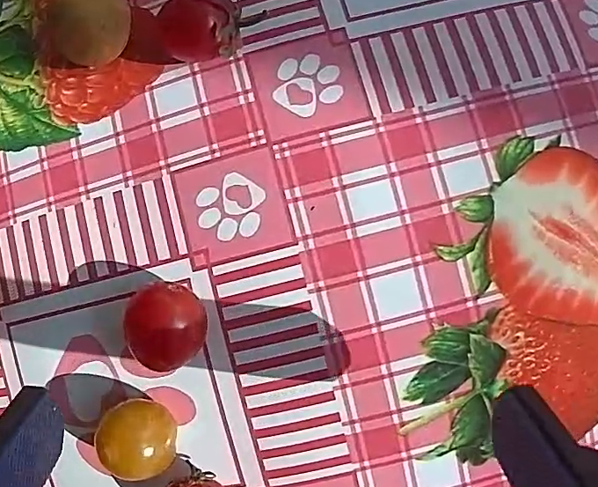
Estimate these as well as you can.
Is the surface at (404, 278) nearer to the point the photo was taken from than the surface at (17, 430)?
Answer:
nope
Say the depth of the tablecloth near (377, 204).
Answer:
14.8 cm
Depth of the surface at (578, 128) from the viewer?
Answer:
14.2 cm
